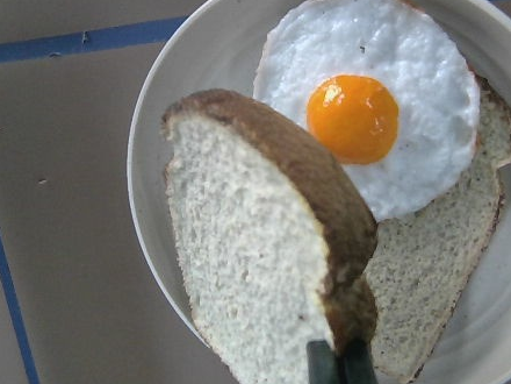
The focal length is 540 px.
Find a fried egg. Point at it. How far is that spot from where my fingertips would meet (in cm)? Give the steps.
Where the fingertips would meet: pixel (337, 375), depth ~ 16.0 cm
Fried egg: pixel (369, 99), depth ~ 20.1 cm
Ahead = object depth - fingertip depth = 20.1 - 16.0 = 4.1 cm
Right of the fingertips ~ 1.5 cm
Down from the fingertips ~ -8.8 cm
Straight-line distance = sqrt(ahead**2 + right**2 + down**2) = sqrt(4.1**2 + 1.5**2 + (-8.8)**2) = 9.8 cm
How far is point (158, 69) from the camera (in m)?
0.23
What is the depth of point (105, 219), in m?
0.30
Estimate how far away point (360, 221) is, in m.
0.14
